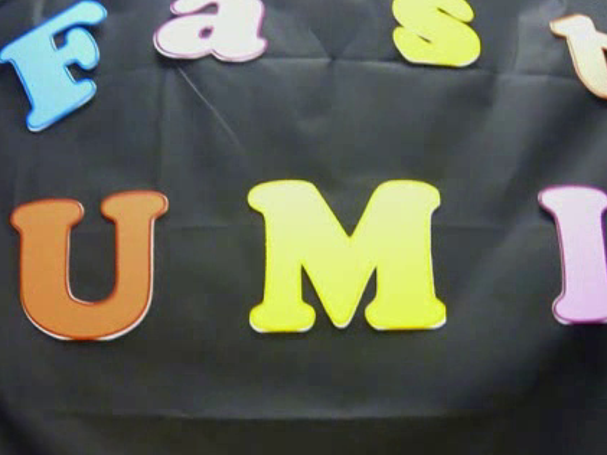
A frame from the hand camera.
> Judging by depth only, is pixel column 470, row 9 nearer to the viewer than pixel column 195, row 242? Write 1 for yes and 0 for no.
0
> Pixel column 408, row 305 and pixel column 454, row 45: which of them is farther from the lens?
pixel column 454, row 45
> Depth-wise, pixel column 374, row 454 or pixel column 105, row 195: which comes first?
pixel column 374, row 454
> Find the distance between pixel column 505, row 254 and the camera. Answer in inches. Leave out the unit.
29.6
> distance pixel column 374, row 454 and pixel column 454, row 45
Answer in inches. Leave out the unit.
35.9
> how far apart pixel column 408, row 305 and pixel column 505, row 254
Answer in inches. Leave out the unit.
8.1
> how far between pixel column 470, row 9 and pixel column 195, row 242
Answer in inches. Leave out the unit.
33.0
